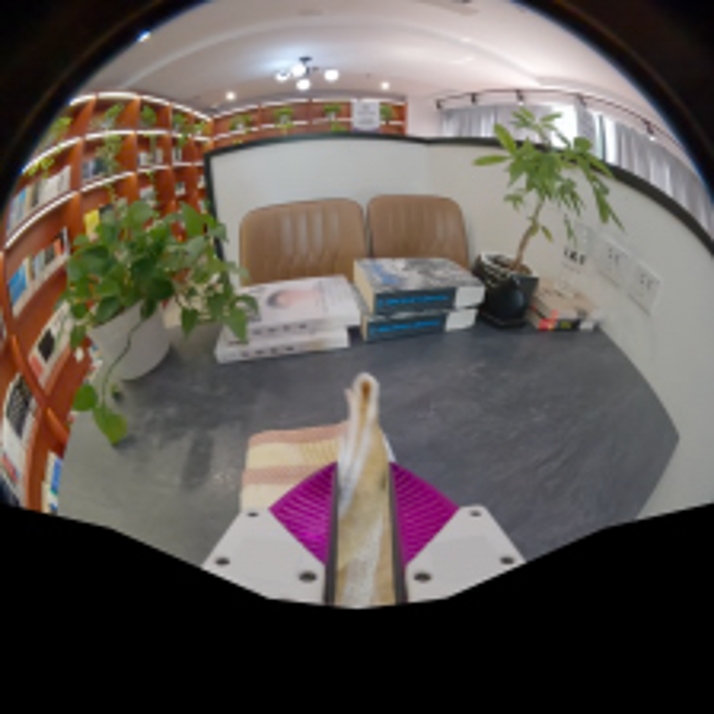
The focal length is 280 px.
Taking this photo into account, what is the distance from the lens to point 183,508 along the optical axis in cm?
23.0

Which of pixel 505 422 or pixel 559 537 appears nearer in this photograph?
pixel 559 537

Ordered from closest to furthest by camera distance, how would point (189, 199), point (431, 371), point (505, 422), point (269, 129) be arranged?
point (505, 422)
point (431, 371)
point (189, 199)
point (269, 129)

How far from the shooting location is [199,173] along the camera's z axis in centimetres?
266.5

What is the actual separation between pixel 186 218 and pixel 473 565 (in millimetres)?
489

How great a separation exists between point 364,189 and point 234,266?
1.15 metres

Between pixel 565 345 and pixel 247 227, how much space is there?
0.92 metres

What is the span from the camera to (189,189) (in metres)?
2.65

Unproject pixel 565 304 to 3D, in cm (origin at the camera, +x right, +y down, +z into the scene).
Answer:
(46.4, -11.5, 48.4)

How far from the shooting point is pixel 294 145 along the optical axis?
3.405 ft

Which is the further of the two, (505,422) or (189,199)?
(189,199)

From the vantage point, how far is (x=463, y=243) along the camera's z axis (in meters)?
1.02

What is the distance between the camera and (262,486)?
0.25 m

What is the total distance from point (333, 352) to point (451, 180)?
1164mm

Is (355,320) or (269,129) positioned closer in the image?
(355,320)

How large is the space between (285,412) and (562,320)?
1.853ft

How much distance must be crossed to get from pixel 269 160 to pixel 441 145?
2.804 ft

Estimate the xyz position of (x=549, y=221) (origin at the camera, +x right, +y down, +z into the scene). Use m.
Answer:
(0.623, -0.436, 0.657)

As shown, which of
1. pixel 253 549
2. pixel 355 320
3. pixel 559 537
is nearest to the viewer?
pixel 253 549

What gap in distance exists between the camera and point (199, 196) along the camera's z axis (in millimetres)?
2856

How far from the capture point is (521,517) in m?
0.22

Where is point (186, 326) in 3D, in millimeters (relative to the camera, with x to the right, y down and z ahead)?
(-274, -47, 385)

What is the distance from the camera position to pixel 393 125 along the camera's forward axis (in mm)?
3325
